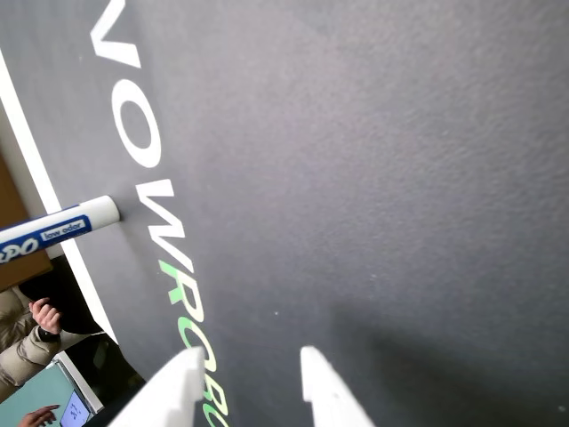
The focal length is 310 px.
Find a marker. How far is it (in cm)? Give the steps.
Pixel: (30, 236)
Opposite edges: (51, 214), (60, 241)
Apparent size = sqrt((60 - 51)^2 + (241 - 214)^2) = 28 px
Actual size: about 1.6 cm
Depth = focal length * actual size / apparent size = 310 * 1.6 / 28 = 17.7 cm
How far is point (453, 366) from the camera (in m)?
0.081
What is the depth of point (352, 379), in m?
0.109
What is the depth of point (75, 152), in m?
0.209
